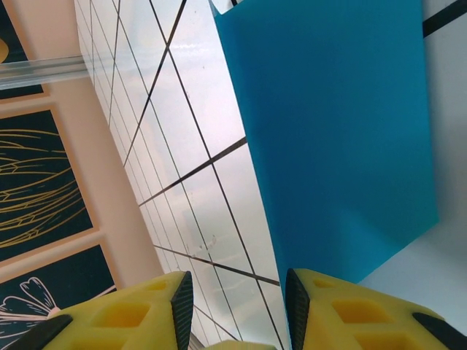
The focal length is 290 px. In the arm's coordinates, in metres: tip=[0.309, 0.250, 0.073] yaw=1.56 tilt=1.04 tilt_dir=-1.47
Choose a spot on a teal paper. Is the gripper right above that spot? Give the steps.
Teal paper: pixel (328, 72)
Spot straight below the gripper: (364, 218)
Gap right in the picture ≈ -0.010 m
Gap up in the picture ≈ 0.060 m
Picture right, in the arm's axes = (cos(yaw), sin(yaw)) = (cos(1.56), sin(1.56)) = (0.011, 1.000)
Picture up, in the arm's axes = (-sin(yaw), cos(yaw)) = (-1.000, 0.011)
Move = gap right × picture right + gap up × picture up = -0.010 × (0.011, 1.000) + 0.060 × (-1.000, 0.011) = (-0.060, -0.009) m
New position = tip + move = (0.309, 0.250) + (-0.060, -0.009) = (0.249, 0.241) m
Length of the move = √((-0.060)² + (-0.009)²) = 0.061 m
Lined up (within 0.02 m)? 0.061 ≥ 0.02, so no
